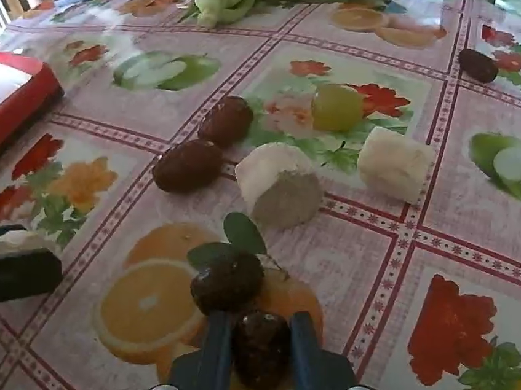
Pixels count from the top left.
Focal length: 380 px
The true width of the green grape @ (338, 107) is 25 millimetres.
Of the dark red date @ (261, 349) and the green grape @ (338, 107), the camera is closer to the dark red date.
